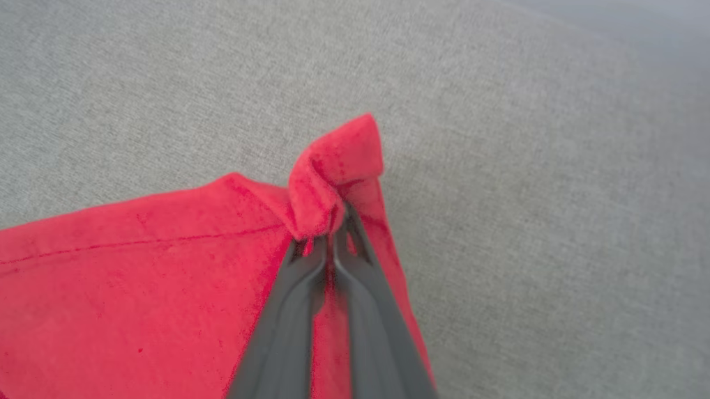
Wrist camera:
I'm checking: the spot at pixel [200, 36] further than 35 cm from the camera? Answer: no
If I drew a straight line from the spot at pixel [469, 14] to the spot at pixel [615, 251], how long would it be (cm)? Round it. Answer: The real-world distance between the spot at pixel [469, 14] and the spot at pixel [615, 251] is approximately 17 cm.
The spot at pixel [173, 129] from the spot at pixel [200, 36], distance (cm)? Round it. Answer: The direct distance between the spot at pixel [173, 129] and the spot at pixel [200, 36] works out to 7 cm.
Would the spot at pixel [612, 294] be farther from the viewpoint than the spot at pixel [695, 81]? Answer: no
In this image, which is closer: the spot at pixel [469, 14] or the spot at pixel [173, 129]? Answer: Measured from the camera, the closer of the spot at pixel [469, 14] and the spot at pixel [173, 129] is the spot at pixel [173, 129].
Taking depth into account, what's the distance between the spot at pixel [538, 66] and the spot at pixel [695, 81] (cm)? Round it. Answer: A string stretched from the spot at pixel [538, 66] to the spot at pixel [695, 81] would measure 10 cm.
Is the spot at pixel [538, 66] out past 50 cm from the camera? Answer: no
